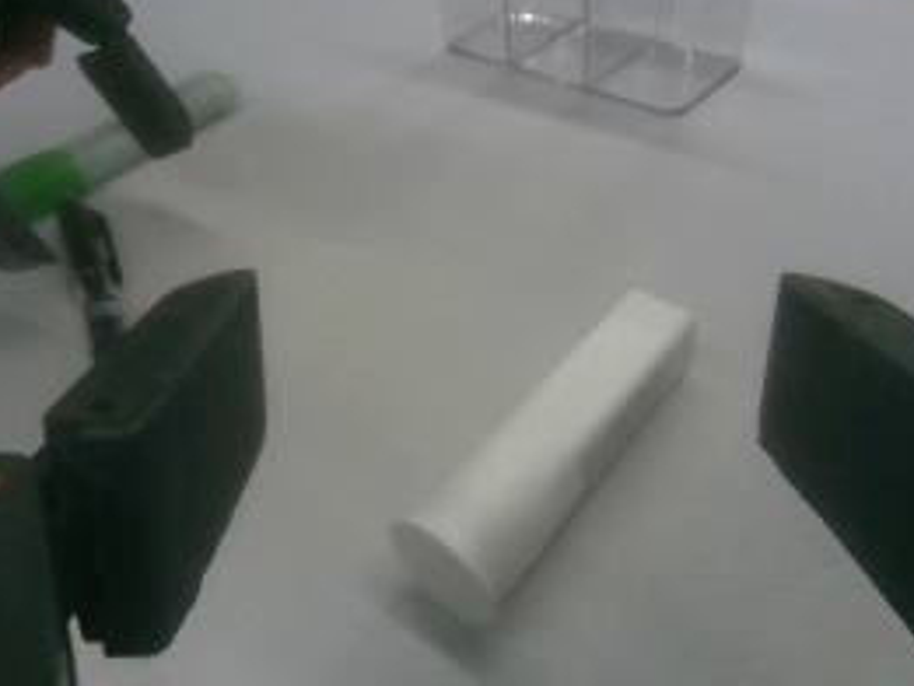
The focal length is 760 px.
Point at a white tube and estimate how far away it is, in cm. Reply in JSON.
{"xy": [551, 453], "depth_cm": 16.0}
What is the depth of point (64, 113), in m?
0.358
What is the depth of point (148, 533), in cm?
6.6
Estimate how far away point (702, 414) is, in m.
0.192
